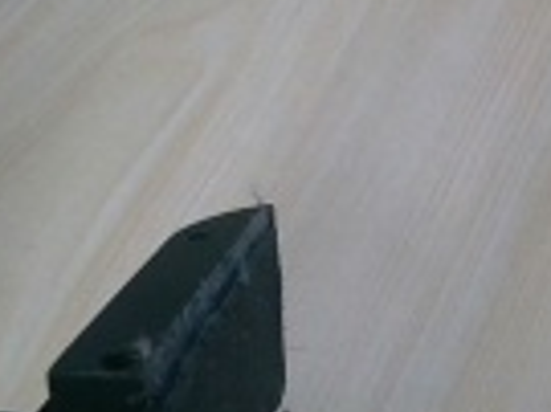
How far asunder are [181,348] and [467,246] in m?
0.124

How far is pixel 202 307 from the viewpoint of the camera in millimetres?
84

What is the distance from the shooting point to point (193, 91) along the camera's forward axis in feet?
0.779

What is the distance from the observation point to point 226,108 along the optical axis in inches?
9.11

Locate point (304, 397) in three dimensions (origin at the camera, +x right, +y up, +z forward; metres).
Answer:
(0.006, -0.039, 0.182)

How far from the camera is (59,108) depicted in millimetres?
244

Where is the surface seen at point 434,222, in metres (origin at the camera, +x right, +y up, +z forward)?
(0.036, -0.004, 0.198)

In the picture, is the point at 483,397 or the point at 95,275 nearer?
the point at 483,397

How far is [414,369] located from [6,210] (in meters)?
0.107

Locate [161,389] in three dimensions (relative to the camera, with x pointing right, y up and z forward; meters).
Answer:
(-0.009, -0.015, 0.074)

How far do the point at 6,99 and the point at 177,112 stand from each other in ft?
0.153

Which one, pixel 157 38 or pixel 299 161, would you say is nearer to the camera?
pixel 299 161

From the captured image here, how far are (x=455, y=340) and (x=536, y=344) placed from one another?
0.055 ft

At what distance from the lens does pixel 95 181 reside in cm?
22.7

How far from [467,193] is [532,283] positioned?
28 mm

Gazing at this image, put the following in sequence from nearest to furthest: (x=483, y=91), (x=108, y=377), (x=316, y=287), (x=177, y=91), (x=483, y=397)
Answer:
(x=108, y=377) → (x=483, y=397) → (x=316, y=287) → (x=483, y=91) → (x=177, y=91)

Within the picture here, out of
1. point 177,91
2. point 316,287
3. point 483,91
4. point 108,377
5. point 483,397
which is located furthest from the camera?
point 177,91

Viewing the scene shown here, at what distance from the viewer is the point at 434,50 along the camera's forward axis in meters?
0.228

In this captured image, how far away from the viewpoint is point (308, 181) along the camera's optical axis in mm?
213

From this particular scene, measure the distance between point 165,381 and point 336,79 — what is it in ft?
0.534

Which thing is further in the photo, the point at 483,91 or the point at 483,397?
the point at 483,91

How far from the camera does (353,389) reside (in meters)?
0.180

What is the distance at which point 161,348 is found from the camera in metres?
0.077
